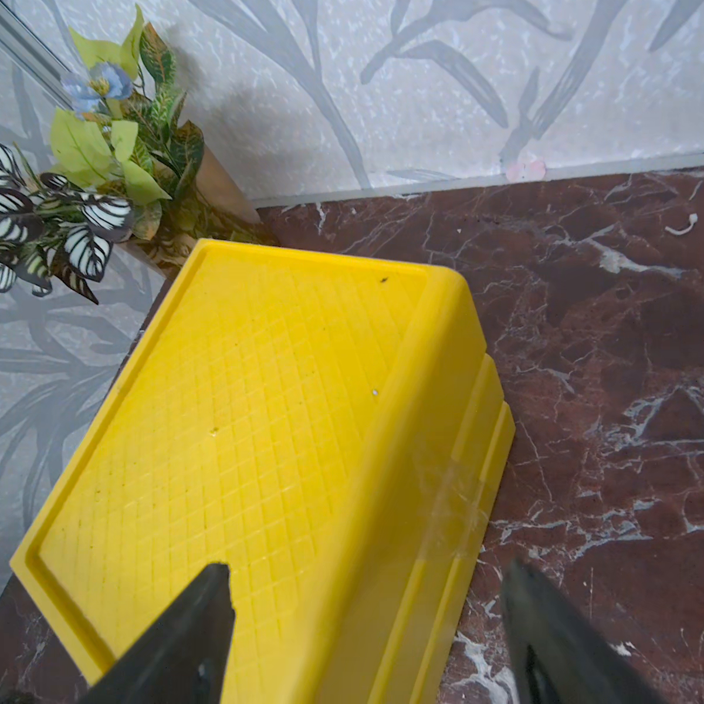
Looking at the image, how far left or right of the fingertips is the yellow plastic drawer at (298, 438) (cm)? 3.0 cm to the left
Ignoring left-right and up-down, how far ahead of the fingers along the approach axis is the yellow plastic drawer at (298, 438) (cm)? 7.3 cm
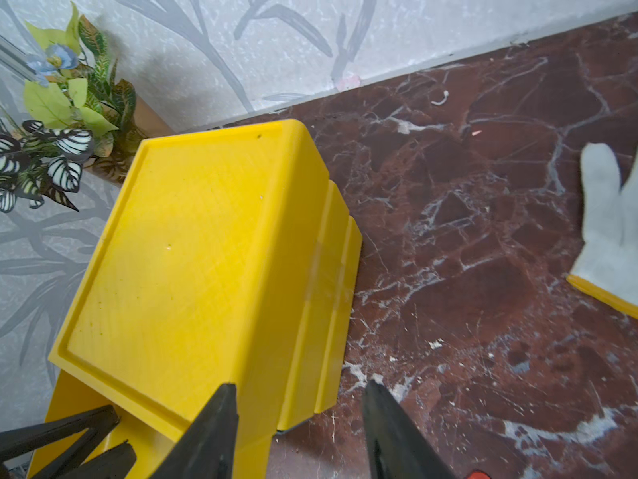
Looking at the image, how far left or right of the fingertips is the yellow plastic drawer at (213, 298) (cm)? 5.7 cm to the left
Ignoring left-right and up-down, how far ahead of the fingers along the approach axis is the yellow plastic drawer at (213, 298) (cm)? 7.8 cm
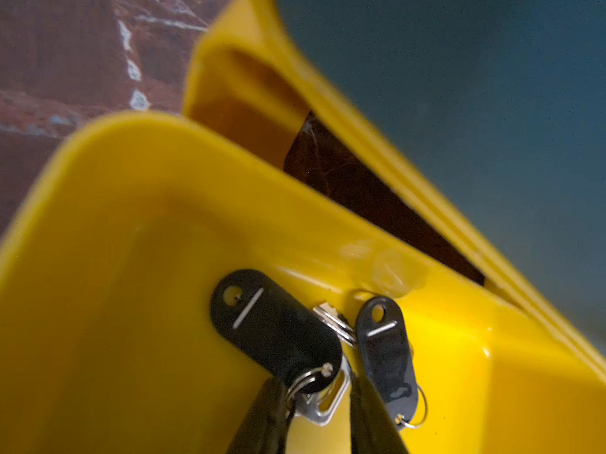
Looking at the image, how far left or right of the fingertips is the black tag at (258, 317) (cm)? 2.0 cm to the left
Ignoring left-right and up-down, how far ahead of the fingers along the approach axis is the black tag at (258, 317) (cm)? 1.3 cm
